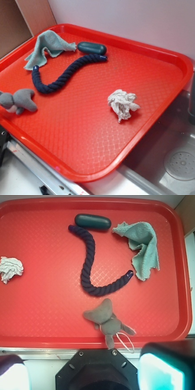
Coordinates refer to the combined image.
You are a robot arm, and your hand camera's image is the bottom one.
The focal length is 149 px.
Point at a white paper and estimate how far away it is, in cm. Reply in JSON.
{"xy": [8, 269], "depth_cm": 25.7}
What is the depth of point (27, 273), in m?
0.279
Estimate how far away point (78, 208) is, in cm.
28.7
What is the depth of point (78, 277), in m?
0.279
